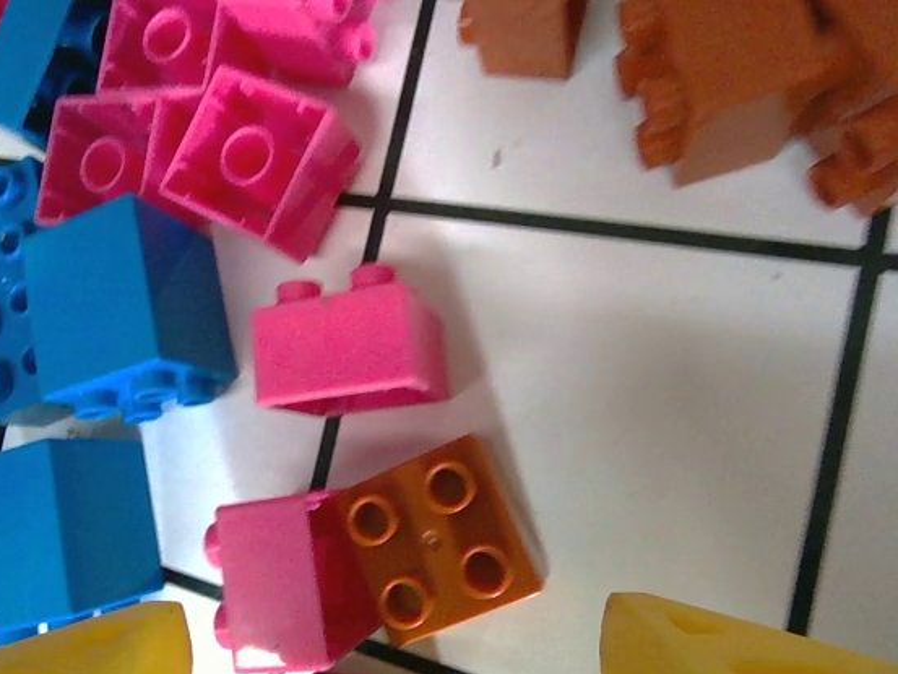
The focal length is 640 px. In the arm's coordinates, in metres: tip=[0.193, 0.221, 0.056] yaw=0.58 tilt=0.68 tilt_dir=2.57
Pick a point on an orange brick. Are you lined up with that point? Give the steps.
Orange brick: pixel (436, 533)
Spot straight below the gripper: (434, 605)
Gap right in the image ≈ 0.001 m
Gap up in the image ≈ 0.012 m
Image right, in the arm's axes = (cos(yaw), sin(yaw)) = (cos(0.58), sin(0.58)) = (0.836, 0.548)
Image up, in the arm's axes = (-sin(yaw), cos(yaw)) = (-0.548, 0.836)
Move = gap right × image right + gap up × image up = 0.001 × (0.836, 0.548) + 0.012 × (-0.548, 0.836) = (-0.006, 0.011) m
New position = tip + move = (0.193, 0.221) + (-0.006, 0.011) = (0.187, 0.232) m
Length of the move = √((-0.006)² + 0.011²) = 0.013 m
Lined up (within 0.02 m)? 0.013 < 0.02, so yes
